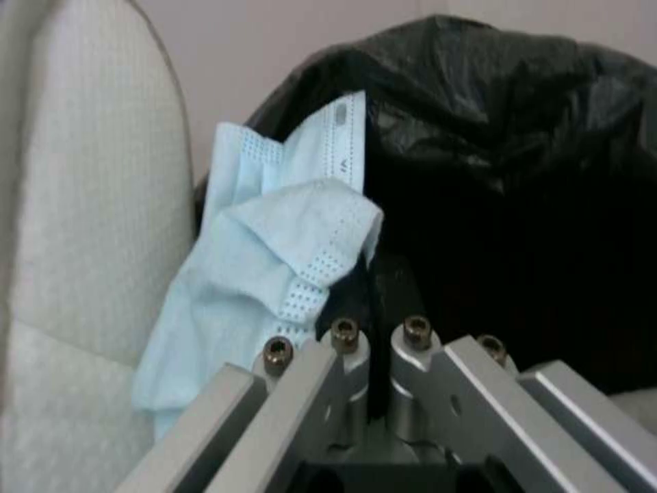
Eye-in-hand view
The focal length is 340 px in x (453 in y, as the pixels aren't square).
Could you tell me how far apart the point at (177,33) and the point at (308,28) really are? roughly 27.5 centimeters
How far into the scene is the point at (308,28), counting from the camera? roughly 69.1 centimeters
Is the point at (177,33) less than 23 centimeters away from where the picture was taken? nope
